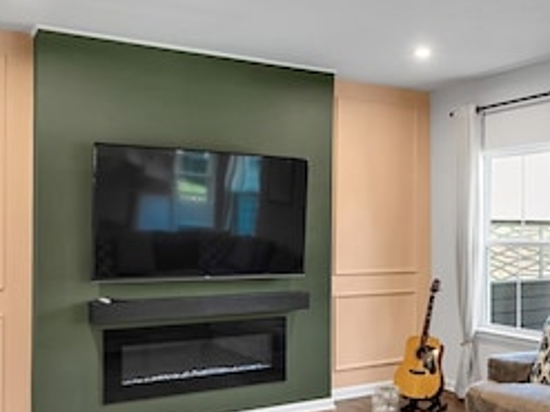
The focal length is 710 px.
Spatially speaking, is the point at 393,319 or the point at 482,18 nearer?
the point at 482,18

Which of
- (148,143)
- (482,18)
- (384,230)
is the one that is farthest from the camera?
(384,230)

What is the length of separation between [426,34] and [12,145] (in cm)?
262

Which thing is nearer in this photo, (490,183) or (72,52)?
(72,52)

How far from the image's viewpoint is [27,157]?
4628 millimetres

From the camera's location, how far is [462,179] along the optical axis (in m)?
5.50

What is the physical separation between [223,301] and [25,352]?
1.25m

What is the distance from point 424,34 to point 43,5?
216 centimetres

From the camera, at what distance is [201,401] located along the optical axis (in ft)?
16.1

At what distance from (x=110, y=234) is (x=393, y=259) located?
2.39 metres

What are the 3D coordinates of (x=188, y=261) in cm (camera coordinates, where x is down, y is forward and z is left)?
(37, 480, 55)

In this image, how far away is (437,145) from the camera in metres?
5.98

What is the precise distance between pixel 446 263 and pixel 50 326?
308 cm

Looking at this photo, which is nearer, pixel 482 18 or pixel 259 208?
pixel 482 18

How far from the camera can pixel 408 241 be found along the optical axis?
594cm

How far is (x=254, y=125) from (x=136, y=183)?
3.28 ft

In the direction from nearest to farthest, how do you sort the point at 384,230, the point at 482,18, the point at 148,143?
the point at 482,18
the point at 148,143
the point at 384,230

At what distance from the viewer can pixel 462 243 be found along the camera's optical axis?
216 inches

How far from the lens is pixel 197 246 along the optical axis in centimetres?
483

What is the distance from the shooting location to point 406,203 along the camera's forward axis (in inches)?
234

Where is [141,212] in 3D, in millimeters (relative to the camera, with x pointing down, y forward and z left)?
(50, 4644, 820)

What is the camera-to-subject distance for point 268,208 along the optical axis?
5.10 m

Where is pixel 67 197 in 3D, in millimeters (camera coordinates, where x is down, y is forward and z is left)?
(-46, 4617, 1252)
